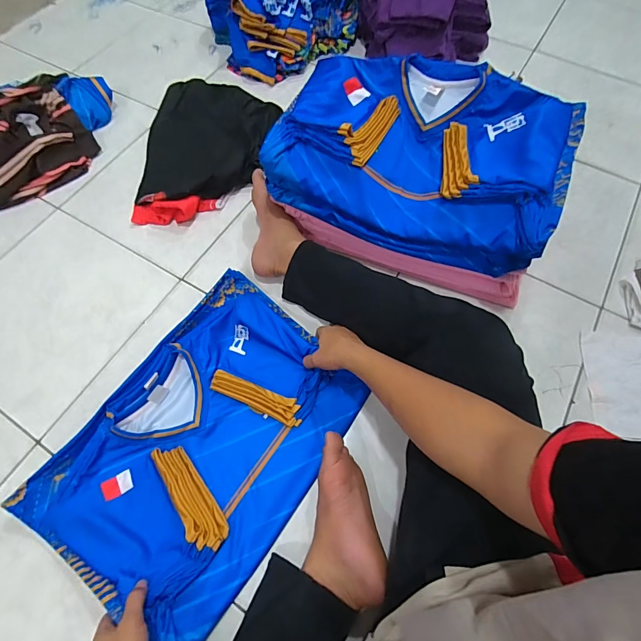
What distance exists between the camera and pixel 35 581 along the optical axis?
1.865ft

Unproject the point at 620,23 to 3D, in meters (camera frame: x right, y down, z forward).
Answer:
(0.990, -0.982, 1.203)

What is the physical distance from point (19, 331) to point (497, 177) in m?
0.965

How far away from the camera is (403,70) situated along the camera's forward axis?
2.328 ft

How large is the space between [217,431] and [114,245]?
50.4cm

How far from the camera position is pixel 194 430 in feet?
2.132

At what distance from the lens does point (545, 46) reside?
1.141m

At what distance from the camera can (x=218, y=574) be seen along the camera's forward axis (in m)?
0.555

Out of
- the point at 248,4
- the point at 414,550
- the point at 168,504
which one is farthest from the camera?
the point at 248,4

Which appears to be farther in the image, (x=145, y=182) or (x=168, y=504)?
(x=145, y=182)

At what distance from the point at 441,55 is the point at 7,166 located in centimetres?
116.8

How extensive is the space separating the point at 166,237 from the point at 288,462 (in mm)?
572

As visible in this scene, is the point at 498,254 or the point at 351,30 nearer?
the point at 498,254

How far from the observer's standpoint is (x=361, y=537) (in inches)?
20.93

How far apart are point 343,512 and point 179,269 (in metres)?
0.591

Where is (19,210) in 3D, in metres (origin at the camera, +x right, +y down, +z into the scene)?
(-0.727, -0.265, 0.881)

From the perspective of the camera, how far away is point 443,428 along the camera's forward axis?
42.7 cm

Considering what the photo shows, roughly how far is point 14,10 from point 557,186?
1.680 m

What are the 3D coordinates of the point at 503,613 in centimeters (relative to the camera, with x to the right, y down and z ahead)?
(15.1, 24.2, 30.1)

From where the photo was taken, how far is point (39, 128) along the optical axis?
0.895m

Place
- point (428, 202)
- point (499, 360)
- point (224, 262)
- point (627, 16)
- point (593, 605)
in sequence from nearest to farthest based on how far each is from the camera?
point (593, 605)
point (499, 360)
point (428, 202)
point (224, 262)
point (627, 16)

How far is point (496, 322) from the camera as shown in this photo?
55.2 centimetres

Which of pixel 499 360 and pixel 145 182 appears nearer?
pixel 499 360
